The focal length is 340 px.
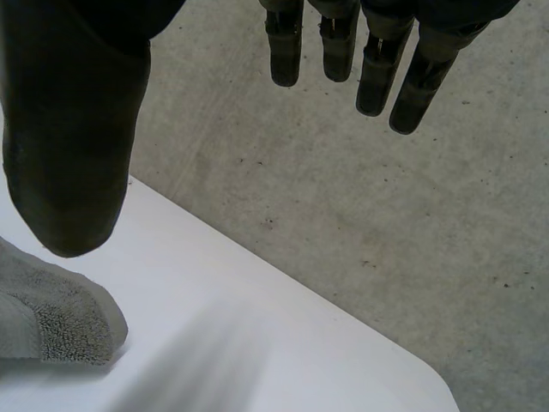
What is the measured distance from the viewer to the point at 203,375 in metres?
0.38

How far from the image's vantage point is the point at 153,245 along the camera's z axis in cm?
54.5

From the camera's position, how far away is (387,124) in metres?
0.61

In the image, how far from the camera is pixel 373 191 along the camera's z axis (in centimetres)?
63.4

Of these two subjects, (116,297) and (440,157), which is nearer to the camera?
(116,297)

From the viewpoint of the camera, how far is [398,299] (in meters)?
0.66

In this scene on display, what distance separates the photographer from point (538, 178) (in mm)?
577

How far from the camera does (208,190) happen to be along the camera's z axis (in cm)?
70.1

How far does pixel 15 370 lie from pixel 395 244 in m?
0.58

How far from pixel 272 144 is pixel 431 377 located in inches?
21.09

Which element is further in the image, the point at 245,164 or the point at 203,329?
the point at 245,164

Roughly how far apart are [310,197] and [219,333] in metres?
0.32

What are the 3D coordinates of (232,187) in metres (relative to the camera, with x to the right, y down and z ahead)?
(-0.080, -0.032, 0.689)

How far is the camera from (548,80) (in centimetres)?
55.3

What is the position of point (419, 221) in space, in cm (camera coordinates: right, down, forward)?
(27.4, 3.5, 62.7)

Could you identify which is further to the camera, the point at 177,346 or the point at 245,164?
the point at 245,164

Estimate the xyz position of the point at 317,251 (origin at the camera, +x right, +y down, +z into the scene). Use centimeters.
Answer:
(9.2, 9.7, 67.3)

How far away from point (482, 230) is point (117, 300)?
1.990 ft

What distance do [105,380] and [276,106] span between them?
51.1 centimetres

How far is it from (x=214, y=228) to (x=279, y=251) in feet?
0.47

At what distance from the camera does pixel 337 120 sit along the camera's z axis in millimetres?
628
